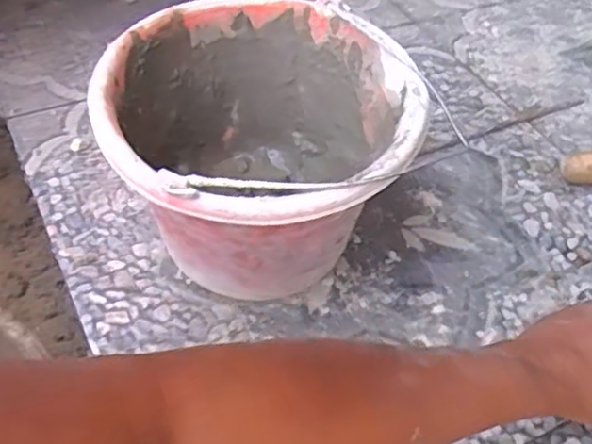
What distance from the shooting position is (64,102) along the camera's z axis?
707 millimetres

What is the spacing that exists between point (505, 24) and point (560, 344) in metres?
0.54

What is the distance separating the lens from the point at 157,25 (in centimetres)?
54.5

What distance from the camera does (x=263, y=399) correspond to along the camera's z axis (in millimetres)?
309

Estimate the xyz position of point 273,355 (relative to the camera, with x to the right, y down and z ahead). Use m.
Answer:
(-0.010, 0.060, 0.319)

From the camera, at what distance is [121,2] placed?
842 millimetres

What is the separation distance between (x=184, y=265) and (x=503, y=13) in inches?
22.17

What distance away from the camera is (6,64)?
740mm

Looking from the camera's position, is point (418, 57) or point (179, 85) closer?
point (179, 85)

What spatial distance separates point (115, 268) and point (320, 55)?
0.25 metres

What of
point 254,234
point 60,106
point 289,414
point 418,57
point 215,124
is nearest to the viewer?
point 289,414

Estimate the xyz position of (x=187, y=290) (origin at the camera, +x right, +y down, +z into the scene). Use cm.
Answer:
(-8.8, 5.5, 56.8)

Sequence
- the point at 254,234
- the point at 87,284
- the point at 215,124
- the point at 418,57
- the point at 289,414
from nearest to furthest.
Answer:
the point at 289,414 → the point at 254,234 → the point at 87,284 → the point at 215,124 → the point at 418,57

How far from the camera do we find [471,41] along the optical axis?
83.2cm

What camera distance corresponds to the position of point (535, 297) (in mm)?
588

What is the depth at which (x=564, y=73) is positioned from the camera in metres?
0.80

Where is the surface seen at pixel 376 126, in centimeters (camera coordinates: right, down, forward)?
(6.6, -7.8, 56.8)

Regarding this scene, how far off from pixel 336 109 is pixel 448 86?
22.4 centimetres

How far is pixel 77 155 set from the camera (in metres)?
0.66

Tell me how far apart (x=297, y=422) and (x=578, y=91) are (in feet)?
1.99

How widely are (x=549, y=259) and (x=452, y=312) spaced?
112 mm

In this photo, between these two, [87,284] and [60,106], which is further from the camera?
[60,106]

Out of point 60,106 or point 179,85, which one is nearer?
point 179,85
